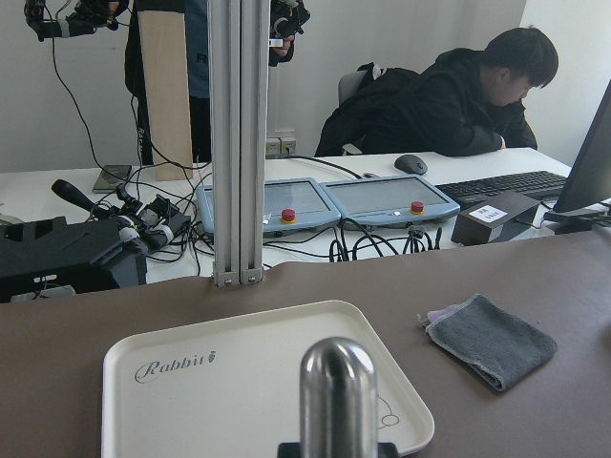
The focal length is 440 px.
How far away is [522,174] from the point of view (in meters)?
1.322

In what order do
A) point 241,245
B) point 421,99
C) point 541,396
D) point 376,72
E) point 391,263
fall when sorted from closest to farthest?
point 541,396, point 241,245, point 391,263, point 421,99, point 376,72

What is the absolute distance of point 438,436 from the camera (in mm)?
437

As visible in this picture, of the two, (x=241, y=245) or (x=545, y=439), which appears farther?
(x=241, y=245)

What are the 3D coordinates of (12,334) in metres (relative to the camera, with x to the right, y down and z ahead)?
(-0.337, 0.119, 0.509)

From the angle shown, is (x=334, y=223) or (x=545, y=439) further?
(x=334, y=223)

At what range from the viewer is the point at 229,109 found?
1.622 ft

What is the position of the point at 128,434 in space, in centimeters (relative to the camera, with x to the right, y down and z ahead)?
(-16.5, 18.9, 41.2)

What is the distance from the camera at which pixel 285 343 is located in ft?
1.734

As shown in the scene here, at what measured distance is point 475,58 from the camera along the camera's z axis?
1559mm

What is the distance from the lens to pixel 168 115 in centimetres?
107.2

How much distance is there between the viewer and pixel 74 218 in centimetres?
95.2

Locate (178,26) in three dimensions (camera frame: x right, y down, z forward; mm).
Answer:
(-283, -455, 981)

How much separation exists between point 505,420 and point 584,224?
0.736 m

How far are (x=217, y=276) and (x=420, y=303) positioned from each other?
282 millimetres

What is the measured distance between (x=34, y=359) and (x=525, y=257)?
721 millimetres

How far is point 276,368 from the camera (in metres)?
0.494

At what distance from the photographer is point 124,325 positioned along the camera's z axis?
1.752 feet

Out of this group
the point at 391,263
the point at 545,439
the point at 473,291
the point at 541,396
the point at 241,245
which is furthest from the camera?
the point at 391,263

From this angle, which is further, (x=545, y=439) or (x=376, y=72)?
(x=376, y=72)

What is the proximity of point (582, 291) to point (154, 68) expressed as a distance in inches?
37.68

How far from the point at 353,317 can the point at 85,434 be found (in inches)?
12.63

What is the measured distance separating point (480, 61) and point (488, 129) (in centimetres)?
23.6
